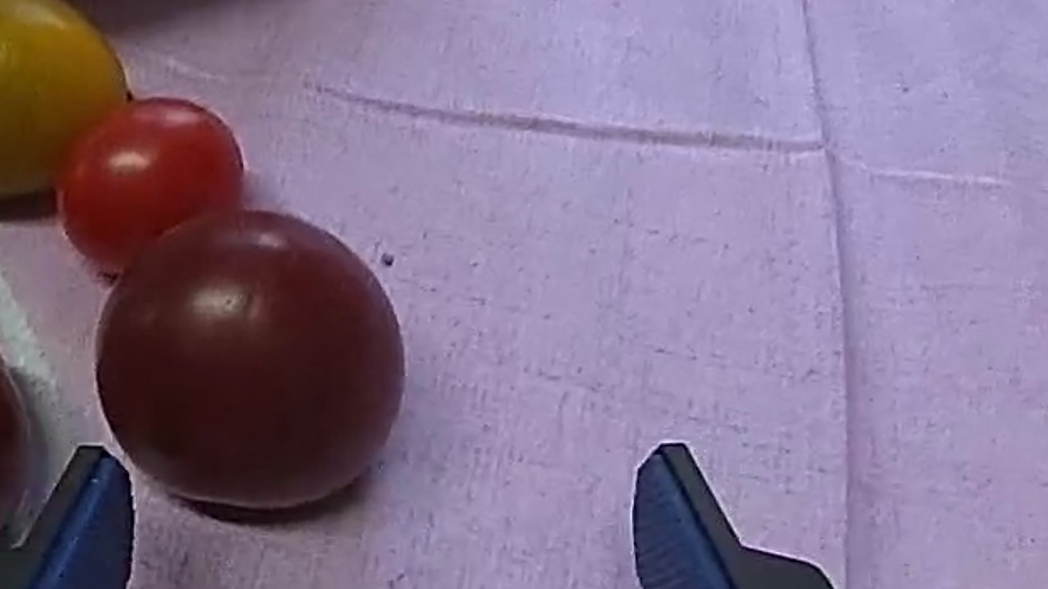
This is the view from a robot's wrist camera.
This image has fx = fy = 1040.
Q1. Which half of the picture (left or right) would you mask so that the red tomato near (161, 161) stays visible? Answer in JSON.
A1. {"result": "right"}

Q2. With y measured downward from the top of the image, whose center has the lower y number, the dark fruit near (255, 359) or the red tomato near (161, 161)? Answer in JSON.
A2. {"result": "the red tomato"}

